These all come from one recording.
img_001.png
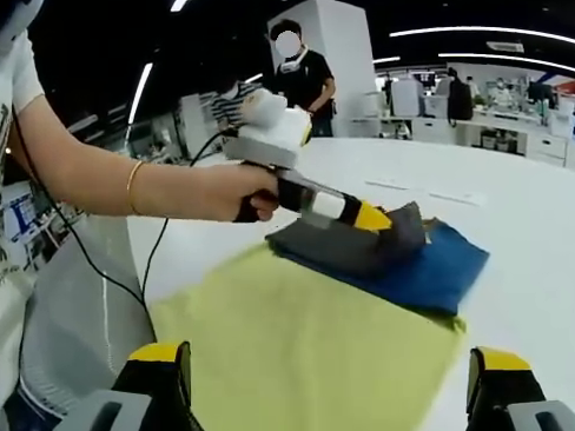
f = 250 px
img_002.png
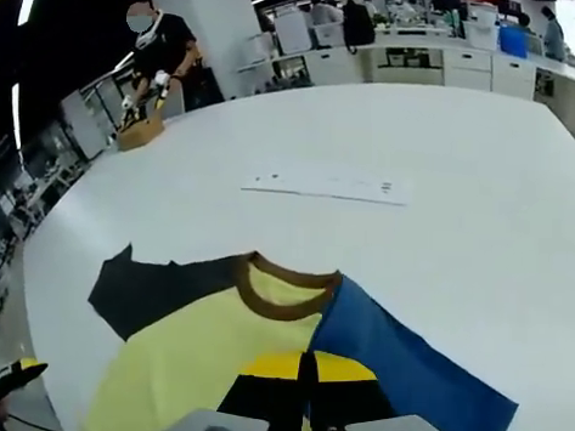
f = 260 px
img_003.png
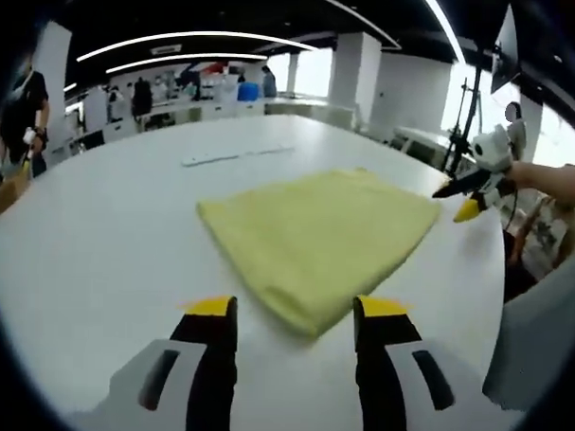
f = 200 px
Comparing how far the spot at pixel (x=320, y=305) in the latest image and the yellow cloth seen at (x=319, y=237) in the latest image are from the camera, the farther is the yellow cloth seen at (x=319, y=237) in the latest image.
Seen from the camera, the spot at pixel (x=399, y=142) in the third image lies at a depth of 2.05 meters.
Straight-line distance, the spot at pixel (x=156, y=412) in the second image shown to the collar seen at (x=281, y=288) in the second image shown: 0.21 meters.
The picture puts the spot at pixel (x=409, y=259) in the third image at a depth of 0.21 meters.
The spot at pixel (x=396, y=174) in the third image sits 0.45 meters from the camera.
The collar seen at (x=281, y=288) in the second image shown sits 0.28 meters from the camera.
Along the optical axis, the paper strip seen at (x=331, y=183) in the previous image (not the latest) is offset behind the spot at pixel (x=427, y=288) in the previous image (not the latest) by 0.17 meters.
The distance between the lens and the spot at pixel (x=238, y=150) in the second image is 0.61 meters.
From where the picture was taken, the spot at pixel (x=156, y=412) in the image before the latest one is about 0.19 meters away.
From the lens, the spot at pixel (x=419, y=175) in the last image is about 0.48 meters away.
